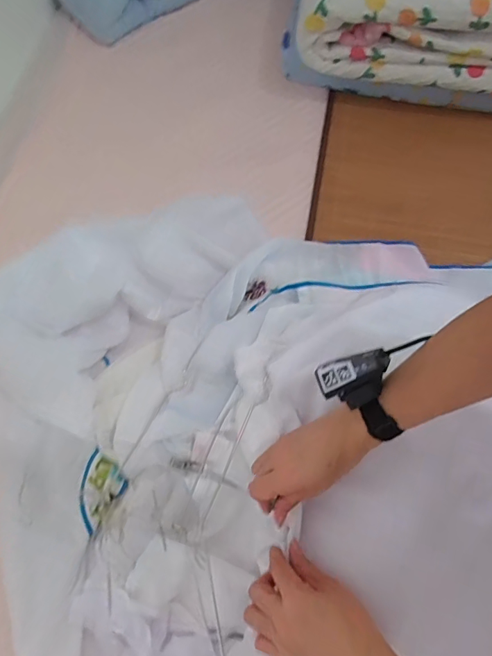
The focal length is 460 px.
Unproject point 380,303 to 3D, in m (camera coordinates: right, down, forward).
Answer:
(0.180, -0.034, 0.588)

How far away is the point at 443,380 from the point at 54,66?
3.155ft

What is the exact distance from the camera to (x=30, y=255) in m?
0.662

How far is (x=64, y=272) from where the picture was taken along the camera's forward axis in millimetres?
673

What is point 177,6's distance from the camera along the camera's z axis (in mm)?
913

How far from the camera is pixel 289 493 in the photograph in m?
0.460

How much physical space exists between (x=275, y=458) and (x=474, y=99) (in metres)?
0.716

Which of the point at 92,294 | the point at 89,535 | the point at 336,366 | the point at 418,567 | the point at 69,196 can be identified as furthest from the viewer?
the point at 69,196

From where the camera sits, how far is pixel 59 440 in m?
0.629

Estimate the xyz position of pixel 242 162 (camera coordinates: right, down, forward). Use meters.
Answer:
(-0.005, -0.307, 0.825)

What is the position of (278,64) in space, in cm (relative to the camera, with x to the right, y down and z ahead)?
(6.3, -50.9, 84.1)

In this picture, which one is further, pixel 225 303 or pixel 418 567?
pixel 225 303

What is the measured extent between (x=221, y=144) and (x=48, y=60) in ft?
1.372

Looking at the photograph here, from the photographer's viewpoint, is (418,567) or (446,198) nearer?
(418,567)

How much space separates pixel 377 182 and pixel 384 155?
0.173ft

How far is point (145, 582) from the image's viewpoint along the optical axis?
1.835ft

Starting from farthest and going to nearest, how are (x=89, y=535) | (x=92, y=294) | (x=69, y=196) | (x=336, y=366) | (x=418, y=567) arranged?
(x=69, y=196)
(x=92, y=294)
(x=89, y=535)
(x=418, y=567)
(x=336, y=366)

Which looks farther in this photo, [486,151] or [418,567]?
[486,151]

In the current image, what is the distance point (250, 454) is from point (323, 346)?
14.9 cm

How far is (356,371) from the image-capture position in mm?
420

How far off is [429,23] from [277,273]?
45.1 cm

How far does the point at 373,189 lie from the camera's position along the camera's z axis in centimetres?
74.9

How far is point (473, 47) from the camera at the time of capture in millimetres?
657
